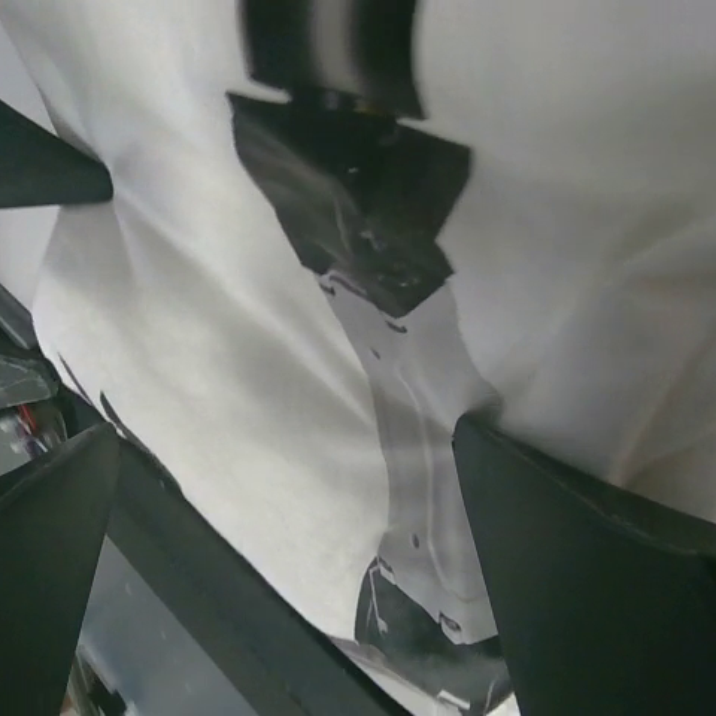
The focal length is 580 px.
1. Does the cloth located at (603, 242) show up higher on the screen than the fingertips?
yes
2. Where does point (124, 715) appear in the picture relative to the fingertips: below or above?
below
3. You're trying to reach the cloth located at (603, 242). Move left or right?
right
